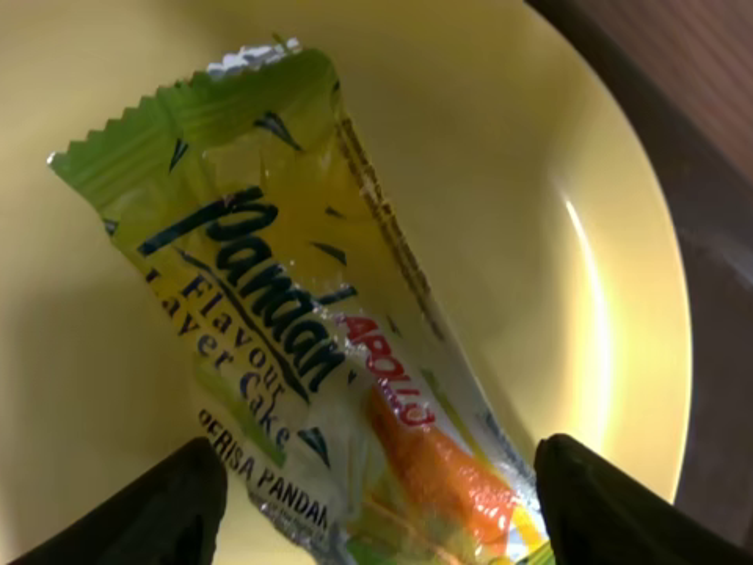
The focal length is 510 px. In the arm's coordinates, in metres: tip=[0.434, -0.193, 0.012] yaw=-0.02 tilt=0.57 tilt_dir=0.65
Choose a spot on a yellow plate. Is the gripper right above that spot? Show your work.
Yellow plate: at (32, 363)
Going straight down, the gripper lands at: (370, 464)
Error right in the picture ≈ -0.054 m
Error up in the picture ≈ 0.021 m
Picture right, in the arm's axes = (cos(yaw), sin(yaw)) = (cos(-0.02), sin(-0.02)) = (1.000, -0.020)
Picture up, in the arm's axes = (-sin(yaw), cos(yaw)) = (0.020, 1.000)
Move = error right × picture right + error up × picture up = -0.054 × (1.000, -0.020) + 0.021 × (0.020, 1.000) = (-0.054, 0.022) m
Target = tip + move = (0.434, -0.193) + (-0.054, 0.022) = (0.380, -0.171) m
Length of the move = √((-0.054)² + 0.022²) = 0.058 m
Lined up (within 0.02 m)? 0.058 ≥ 0.02, so no
